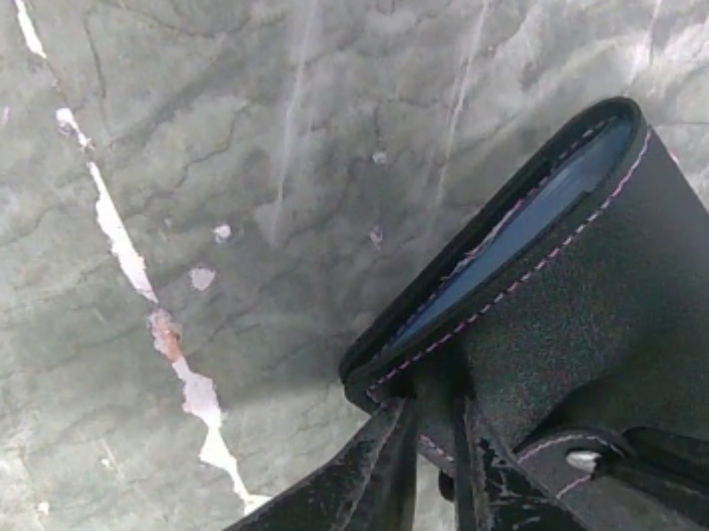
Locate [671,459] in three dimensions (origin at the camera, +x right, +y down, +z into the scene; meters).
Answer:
(0.060, 0.036, 0.139)

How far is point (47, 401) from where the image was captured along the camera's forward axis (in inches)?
5.39

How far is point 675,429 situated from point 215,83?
0.12 m

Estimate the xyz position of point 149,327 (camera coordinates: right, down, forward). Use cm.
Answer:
(-3.4, 1.1, 13.7)

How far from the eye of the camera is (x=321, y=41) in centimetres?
12.4

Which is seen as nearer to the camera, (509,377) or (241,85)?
(241,85)

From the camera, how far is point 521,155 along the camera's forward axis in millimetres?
145

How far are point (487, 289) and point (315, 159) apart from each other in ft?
0.12

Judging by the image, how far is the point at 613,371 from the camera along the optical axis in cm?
15.0

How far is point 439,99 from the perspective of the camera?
135 mm

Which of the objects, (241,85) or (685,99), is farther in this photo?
(685,99)

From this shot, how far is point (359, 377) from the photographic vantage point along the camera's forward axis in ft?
0.48

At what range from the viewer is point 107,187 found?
0.12 m

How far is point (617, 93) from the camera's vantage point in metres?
0.15

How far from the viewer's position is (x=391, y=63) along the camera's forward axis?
12.9cm

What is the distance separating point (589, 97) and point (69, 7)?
8.7 centimetres

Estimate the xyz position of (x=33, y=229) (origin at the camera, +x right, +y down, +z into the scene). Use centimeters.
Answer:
(-4.7, -0.5, 12.3)

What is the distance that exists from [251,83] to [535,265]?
0.06 metres

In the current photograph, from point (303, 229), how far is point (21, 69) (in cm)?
4.8

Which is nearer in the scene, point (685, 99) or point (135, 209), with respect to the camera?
point (135, 209)

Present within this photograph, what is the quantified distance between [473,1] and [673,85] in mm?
48
